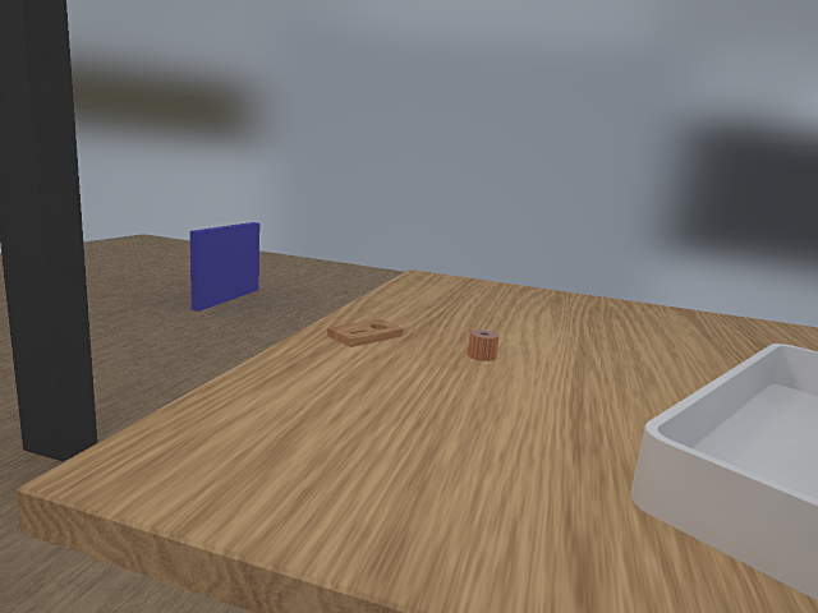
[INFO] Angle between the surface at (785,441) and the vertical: 90 deg
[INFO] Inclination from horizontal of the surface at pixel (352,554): 0 deg
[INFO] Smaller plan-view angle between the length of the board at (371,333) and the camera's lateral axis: 44 deg
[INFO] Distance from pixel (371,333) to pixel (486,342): 116mm
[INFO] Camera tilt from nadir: 75 deg
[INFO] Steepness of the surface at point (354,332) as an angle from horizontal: 3 deg
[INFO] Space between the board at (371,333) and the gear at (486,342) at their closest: 76mm
